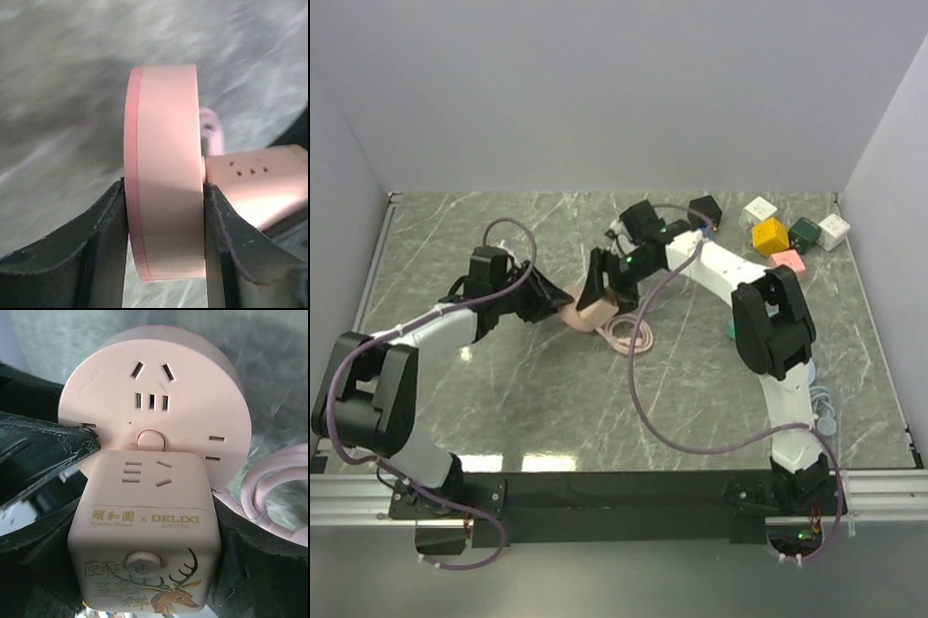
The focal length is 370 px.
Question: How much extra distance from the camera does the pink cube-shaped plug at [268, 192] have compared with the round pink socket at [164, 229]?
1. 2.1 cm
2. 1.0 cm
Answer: 1

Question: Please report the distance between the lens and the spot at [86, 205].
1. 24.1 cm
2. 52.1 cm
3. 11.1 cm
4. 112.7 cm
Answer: 1

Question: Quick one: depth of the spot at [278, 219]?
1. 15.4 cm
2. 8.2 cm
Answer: 1

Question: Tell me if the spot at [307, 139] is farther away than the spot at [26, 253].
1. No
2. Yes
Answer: 2

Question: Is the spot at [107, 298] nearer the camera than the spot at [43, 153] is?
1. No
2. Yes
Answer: 2

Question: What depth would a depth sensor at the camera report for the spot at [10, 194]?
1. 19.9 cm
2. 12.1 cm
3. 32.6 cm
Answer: 1

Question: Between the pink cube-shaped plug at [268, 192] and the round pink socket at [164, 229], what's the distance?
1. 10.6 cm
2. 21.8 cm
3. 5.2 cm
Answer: 3

